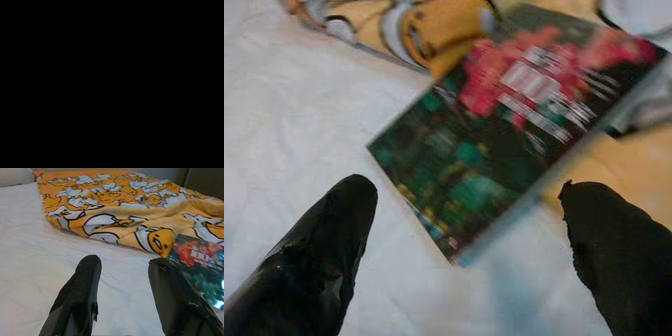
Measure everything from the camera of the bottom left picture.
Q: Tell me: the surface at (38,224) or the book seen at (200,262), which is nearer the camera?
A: The book seen at (200,262) is in front.
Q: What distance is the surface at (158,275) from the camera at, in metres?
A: I'd estimate 0.085 m.
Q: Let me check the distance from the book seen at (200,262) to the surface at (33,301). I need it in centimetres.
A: ~40.9 cm
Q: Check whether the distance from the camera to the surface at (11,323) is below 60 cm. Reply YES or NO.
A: YES
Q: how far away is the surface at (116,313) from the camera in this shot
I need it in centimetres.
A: It's roughly 28.7 cm from the lens.
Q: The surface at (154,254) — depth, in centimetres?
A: Estimated at 41.8 cm.
